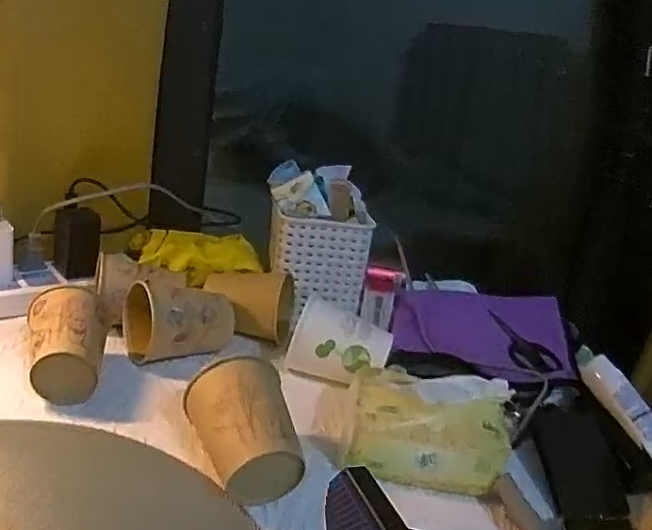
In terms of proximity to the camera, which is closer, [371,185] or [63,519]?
[63,519]

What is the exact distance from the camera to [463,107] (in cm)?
90.7

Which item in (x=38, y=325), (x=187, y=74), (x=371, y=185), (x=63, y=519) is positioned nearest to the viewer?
(x=63, y=519)

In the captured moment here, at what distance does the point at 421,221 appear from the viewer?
95.4cm

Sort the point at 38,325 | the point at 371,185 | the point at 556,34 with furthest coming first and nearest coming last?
the point at 556,34
the point at 371,185
the point at 38,325

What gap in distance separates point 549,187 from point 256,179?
2.117 ft

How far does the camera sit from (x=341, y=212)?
0.60m

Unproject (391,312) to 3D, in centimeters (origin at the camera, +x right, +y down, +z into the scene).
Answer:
(7.0, 4.8, 60.9)

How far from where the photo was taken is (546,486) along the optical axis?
0.41m

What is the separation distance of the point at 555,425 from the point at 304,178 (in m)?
0.34

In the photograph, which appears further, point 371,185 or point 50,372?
point 371,185

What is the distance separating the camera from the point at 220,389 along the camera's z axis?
365mm

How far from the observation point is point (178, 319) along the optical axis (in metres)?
0.47

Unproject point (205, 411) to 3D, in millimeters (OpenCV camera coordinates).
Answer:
(-76, 95, 362)

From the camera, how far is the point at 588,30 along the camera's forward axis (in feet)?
3.29

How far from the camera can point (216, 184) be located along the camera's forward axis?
714 mm

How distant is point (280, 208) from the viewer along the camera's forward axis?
587 millimetres

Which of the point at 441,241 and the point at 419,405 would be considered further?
the point at 441,241

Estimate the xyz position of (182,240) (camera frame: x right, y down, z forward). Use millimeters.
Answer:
(-147, -25, 584)

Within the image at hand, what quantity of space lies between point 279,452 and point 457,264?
767 mm

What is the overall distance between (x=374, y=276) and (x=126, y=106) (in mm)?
311

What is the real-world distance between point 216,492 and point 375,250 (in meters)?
0.37

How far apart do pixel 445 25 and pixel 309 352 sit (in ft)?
1.94
